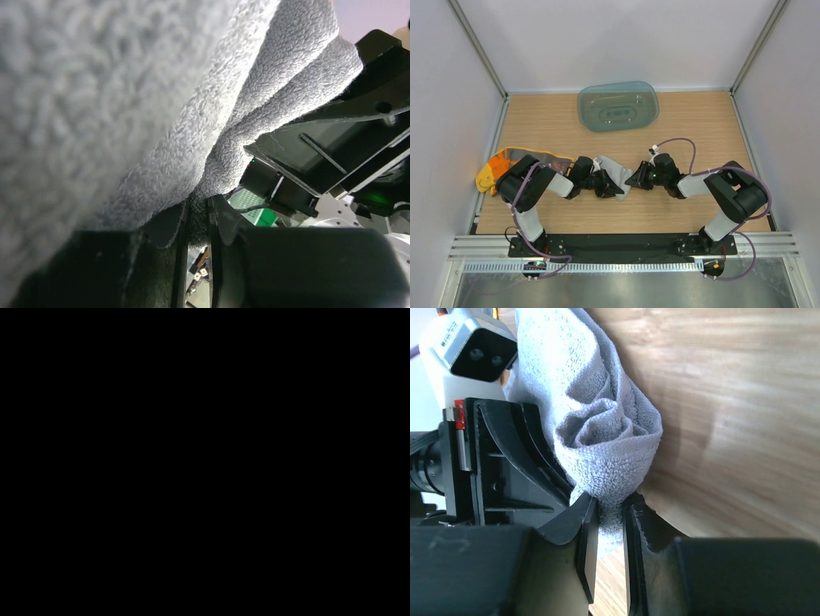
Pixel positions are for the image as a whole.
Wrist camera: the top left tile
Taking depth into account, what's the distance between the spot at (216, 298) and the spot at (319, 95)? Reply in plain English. The segment joining the spot at (216, 298) and the spot at (319, 95) has a length of 4.1 inches.
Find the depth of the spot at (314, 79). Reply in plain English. In camera coordinates, the spot at (314, 79) has a depth of 4.7 inches.
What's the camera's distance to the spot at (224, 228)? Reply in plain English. The spot at (224, 228) sits 3.1 inches from the camera.
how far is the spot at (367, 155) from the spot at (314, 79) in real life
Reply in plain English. Taking depth into account, the spot at (314, 79) and the spot at (367, 155) are 2.6 inches apart.
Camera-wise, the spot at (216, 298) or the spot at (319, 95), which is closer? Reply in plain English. Looking at the spot at (216, 298) and the spot at (319, 95), what sits nearer the lens is the spot at (216, 298).
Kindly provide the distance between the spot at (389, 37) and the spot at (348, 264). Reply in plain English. A string stretched from the spot at (389, 37) to the spot at (348, 264) would measure 7.3 inches.
